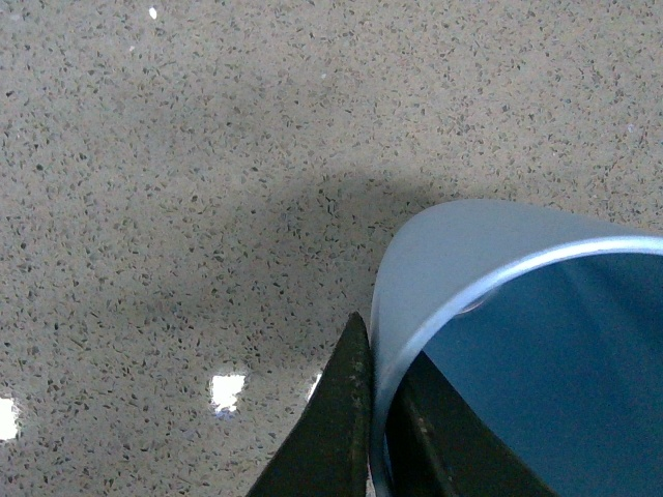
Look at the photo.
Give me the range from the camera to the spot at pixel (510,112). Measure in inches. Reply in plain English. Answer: That's 8.1 inches.
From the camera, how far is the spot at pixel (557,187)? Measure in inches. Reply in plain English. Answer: About 8.1 inches.
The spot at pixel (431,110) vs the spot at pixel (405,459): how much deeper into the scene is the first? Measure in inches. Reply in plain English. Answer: Around 5.2 inches, I think.
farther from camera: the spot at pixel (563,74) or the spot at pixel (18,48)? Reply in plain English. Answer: The spot at pixel (563,74), it's more distant.
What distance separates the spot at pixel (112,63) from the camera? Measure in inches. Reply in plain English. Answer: Approximately 7.3 inches.
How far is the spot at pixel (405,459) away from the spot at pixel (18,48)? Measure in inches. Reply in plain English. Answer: It's about 8.9 inches.
